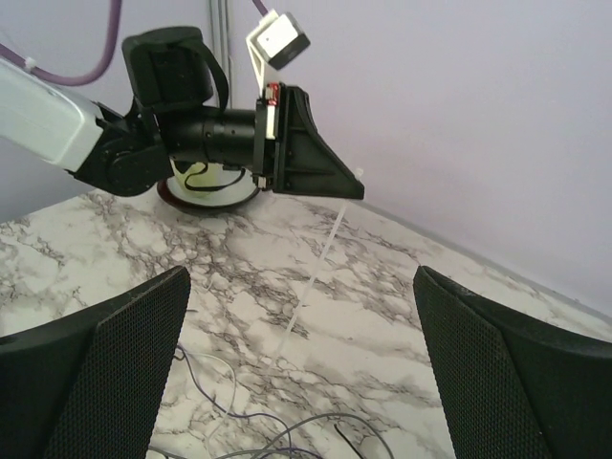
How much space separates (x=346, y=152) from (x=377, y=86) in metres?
0.15

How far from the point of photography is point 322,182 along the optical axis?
35.9 cm

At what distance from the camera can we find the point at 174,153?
0.37 m

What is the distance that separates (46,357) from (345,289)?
0.51m

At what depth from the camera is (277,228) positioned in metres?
0.68

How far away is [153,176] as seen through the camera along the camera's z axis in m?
0.36

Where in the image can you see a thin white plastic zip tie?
[313, 277]

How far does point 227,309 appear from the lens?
521mm

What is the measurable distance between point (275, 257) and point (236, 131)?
299 millimetres

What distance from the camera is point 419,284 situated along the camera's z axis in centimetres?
14.7

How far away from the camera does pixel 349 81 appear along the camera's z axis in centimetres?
71.4

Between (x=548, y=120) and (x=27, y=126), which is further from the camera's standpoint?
(x=548, y=120)

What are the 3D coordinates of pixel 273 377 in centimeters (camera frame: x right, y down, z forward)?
(-4.0, 17.2, 44.2)

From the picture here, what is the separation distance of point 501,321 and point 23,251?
0.70m

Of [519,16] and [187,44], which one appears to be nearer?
[187,44]

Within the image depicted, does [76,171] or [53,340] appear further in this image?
[76,171]

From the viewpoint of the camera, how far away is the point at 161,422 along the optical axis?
391mm

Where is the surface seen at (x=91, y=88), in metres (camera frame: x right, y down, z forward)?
(-0.409, -0.270, 0.703)
